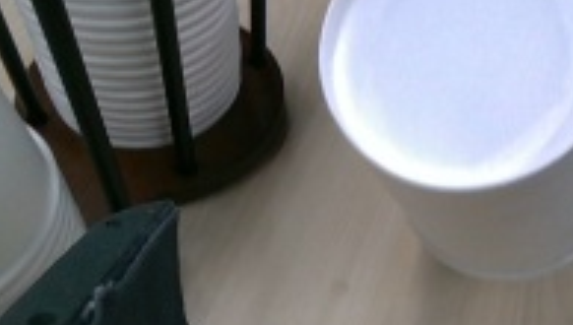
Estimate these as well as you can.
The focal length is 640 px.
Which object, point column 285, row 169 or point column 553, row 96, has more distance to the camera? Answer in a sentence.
Of the two, point column 285, row 169 and point column 553, row 96, the farther is point column 285, row 169.
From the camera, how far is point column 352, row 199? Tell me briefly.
Point column 352, row 199 sits 0.249 m from the camera.
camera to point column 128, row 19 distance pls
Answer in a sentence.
Point column 128, row 19 lies at roughly 0.203 m from the camera.
